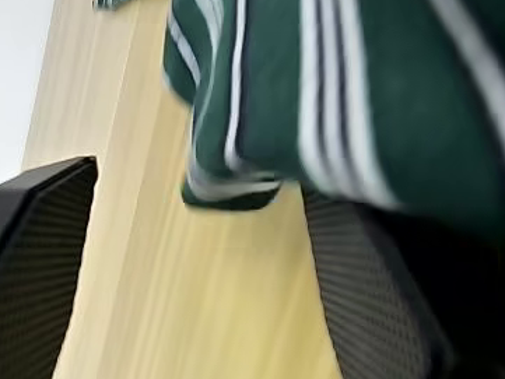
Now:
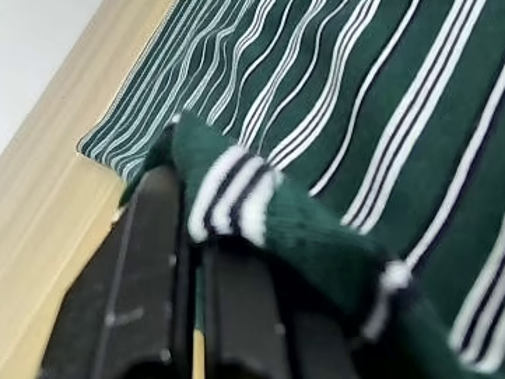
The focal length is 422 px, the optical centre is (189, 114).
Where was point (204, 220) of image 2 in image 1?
moved
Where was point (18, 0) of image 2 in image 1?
out of view
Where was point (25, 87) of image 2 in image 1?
[35, 3]
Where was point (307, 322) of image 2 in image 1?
on the gripper
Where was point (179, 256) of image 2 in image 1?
on the gripper
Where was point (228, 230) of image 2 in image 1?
moved
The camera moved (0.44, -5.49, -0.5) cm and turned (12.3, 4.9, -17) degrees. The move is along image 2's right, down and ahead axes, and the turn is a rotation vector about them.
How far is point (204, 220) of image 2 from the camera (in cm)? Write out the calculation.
Same point in image 1: it moved, so can't triangulate
Depth ≈ 6.4 cm
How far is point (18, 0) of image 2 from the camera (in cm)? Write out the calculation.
Same point in image 1: out of view, so can't triangulate
Depth ≈ 60.5 cm
